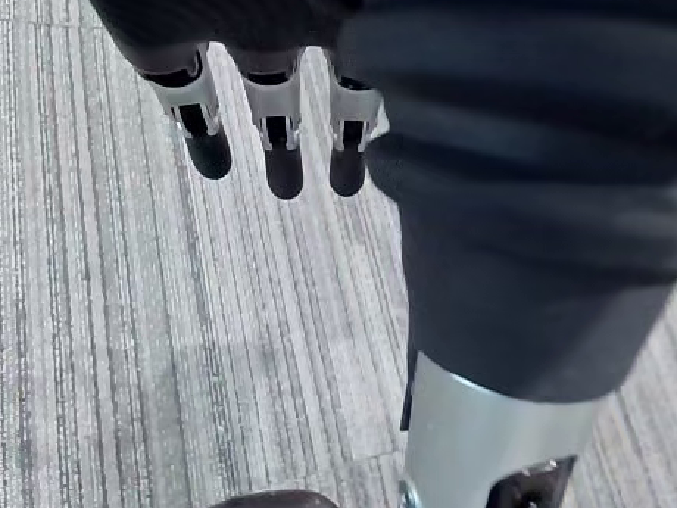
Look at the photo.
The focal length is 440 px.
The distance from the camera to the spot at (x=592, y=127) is 4.5 centimeters.
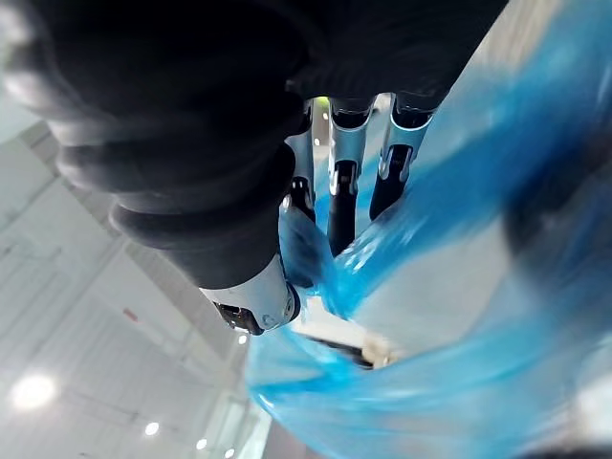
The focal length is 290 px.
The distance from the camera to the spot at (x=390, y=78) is 6.3 centimeters.
